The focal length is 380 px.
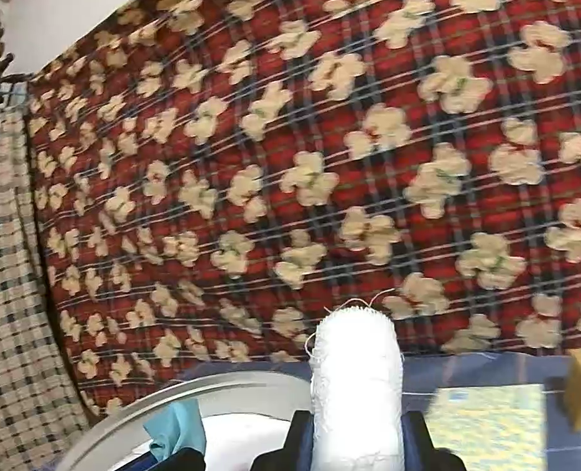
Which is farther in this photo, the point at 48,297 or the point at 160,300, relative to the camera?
the point at 48,297

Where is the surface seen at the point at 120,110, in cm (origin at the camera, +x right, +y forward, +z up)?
(-33.3, 66.8, 25.5)

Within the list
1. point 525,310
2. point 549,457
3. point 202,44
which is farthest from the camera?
point 202,44

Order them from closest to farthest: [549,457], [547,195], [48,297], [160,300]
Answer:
[549,457] < [547,195] < [160,300] < [48,297]

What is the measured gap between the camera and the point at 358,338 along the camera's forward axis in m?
0.12

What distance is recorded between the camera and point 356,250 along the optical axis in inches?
18.60

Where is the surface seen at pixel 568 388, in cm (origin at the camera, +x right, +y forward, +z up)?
(25.2, 25.9, -12.9)

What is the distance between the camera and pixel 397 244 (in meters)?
0.45

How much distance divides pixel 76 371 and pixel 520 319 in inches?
39.49

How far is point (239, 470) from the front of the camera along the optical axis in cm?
30.4

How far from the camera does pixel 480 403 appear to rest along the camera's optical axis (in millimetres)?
236

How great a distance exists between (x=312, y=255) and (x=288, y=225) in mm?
51

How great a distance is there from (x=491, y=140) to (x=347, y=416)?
375 millimetres

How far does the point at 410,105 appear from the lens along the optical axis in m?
0.41

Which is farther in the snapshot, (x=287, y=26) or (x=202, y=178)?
(x=202, y=178)

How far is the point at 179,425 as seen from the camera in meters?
0.17

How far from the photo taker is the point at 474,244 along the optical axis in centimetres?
40.1

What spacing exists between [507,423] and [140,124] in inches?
26.81

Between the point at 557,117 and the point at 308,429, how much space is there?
414 millimetres

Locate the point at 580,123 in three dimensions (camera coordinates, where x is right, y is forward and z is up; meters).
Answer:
(0.304, 0.322, 0.147)

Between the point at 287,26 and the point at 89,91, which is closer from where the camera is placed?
the point at 287,26

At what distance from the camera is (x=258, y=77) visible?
1.697ft

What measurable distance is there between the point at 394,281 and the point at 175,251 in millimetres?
360
